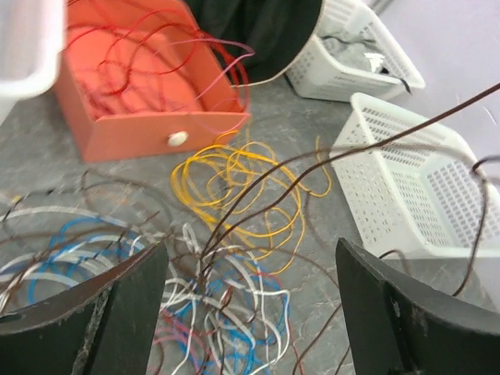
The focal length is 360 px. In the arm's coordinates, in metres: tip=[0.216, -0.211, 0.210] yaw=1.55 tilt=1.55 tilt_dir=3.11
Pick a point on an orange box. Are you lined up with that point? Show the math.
Orange box: at (214, 115)
Going straight down, the gripper lands at: (120, 362)
Offset right in the image: about 0.024 m
Offset up in the image: about 0.240 m
Image right, in the arm's axes = (cos(yaw), sin(yaw)) = (cos(1.55), sin(1.55)) = (0.021, 1.000)
Image up, in the arm's axes = (-sin(yaw), cos(yaw)) = (-1.000, 0.021)
Move = offset right * image right + offset up * image up = 0.024 * (0.021, 1.000) + 0.240 * (-1.000, 0.021) = (-0.239, 0.029) m
Target = tip + move = (0.216, -0.211) + (-0.239, 0.029) = (-0.023, -0.182) m
Distance to move = sqrt((-0.239)^2 + 0.029^2) = 0.241 m
Lined up (within 0.02 m)? 0.241 >= 0.02, so no
